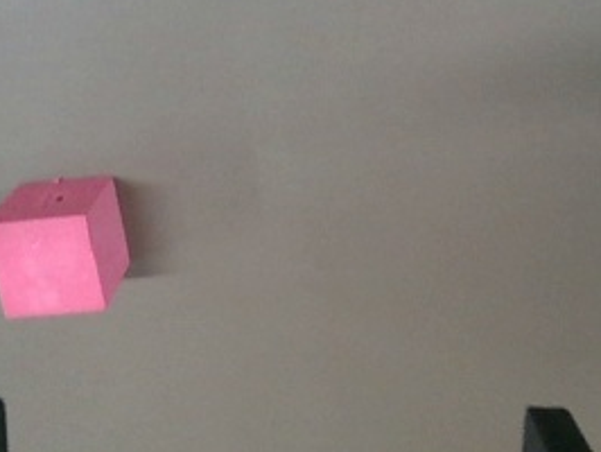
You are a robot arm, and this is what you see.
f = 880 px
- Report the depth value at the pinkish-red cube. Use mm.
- ~493 mm
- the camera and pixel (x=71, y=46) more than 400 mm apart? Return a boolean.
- True
